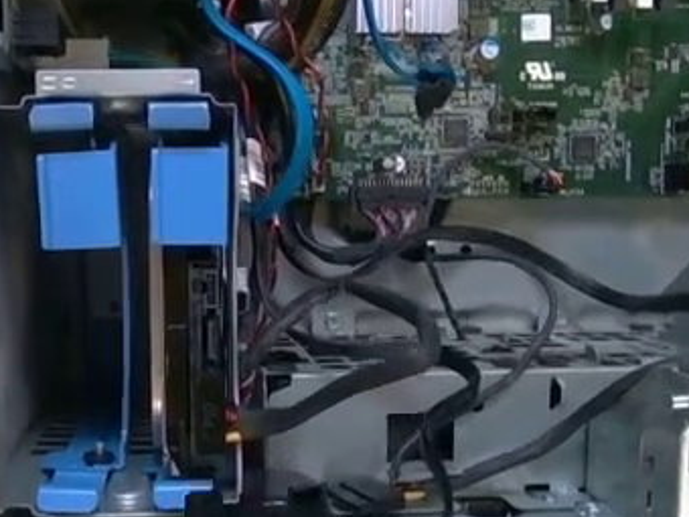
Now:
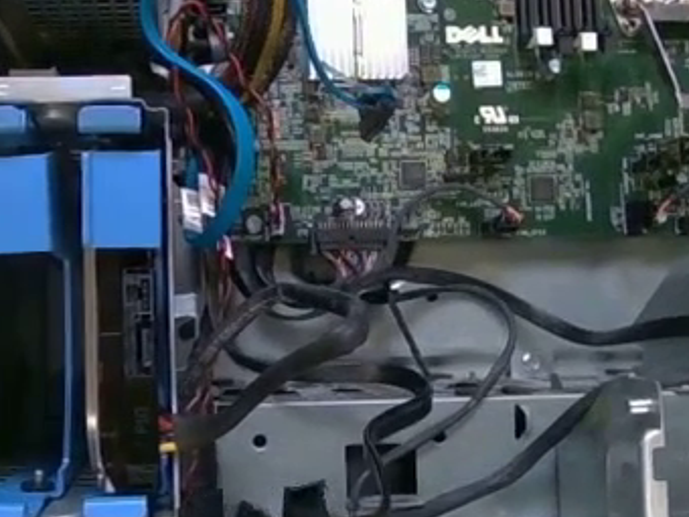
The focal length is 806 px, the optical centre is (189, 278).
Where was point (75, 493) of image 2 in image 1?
[135, 465]
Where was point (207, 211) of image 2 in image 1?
[256, 179]
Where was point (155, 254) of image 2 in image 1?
[222, 250]
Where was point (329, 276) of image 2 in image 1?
[366, 232]
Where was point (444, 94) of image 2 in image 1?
[492, 49]
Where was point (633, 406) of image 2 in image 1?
[675, 401]
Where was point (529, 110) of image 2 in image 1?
[577, 66]
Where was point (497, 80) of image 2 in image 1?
[546, 34]
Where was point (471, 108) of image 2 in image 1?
[517, 64]
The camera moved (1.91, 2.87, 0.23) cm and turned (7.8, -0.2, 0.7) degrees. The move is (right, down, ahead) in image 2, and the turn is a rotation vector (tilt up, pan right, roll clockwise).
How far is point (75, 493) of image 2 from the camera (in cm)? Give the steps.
Match in image 1: (135, 465)
Lens distortion: small
With the camera's turn undone = (135, 465) rotated by (-7.8, 0.2, -0.7) degrees = (139, 586)
Disparity in y = 586 - 493 = 93 px
Pixels from centre = 586 - 278 = 308 px
Depth = (focal length * move down - pixels from centre * move ahead) / disparity = (806 * 2.87 - 308 * 0.23) / 93 = (2313.22 - 70.84) / 93 = 2242.38 / 93 = 24.1 cm
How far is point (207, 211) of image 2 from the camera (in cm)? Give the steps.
Match in image 1: (256, 179)
Lens distortion: small
With the camera's turn undone = (256, 179) rotated by (-7.8, 0.2, -0.7) degrees = (258, 288)
Disparity in y = 288 - 211 = 77 px
Pixels from centre = 288 - 278 = 10 px
Depth = (focal length * move down - pixels from centre * move ahead) / disparity = (806 * 2.87 - 10 * 0.23) / 77 = (2313.22 - 2.3) / 77 = 2310.92 / 77 = 30.0 cm
